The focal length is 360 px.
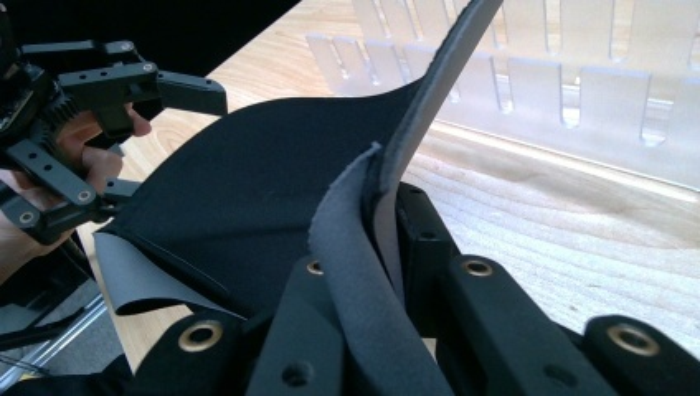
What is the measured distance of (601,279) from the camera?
17.9 cm

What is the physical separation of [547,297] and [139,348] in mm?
272

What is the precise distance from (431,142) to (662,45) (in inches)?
5.71

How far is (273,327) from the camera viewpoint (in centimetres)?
6.1

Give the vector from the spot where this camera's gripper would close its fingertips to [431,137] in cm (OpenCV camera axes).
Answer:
(5.6, -5.4, 17.1)

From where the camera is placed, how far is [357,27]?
45.1cm

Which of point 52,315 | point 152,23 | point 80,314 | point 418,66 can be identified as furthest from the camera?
point 52,315

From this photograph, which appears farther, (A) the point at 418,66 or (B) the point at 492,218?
(A) the point at 418,66

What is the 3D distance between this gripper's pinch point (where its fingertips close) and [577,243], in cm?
14.2

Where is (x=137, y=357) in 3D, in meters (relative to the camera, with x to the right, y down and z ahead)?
(-0.151, 0.114, 0.254)

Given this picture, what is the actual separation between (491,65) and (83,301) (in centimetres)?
163.8

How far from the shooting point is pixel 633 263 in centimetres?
17.9

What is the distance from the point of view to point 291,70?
44.3 centimetres

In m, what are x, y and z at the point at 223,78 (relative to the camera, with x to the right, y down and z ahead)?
(-0.176, -0.168, 0.502)

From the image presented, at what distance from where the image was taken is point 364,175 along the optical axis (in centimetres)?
8.2

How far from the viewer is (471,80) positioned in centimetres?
23.3

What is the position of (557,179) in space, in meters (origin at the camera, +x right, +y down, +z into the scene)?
(0.129, -0.012, 0.221)

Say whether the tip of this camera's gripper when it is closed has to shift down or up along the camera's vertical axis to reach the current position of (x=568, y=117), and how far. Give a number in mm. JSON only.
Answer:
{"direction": "up", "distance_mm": 53}

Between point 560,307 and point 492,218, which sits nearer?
point 560,307

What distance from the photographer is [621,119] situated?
18.6cm

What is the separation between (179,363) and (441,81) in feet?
0.239

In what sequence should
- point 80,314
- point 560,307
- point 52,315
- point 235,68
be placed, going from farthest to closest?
point 52,315 > point 80,314 > point 235,68 > point 560,307

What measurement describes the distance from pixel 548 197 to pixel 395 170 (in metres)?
0.172

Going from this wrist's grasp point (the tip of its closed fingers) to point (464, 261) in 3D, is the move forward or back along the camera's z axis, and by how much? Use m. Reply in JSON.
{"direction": "back", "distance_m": 0.035}

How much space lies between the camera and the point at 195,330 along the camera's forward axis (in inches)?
2.43

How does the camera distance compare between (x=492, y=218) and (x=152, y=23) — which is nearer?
(x=492, y=218)

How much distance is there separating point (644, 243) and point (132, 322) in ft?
1.119
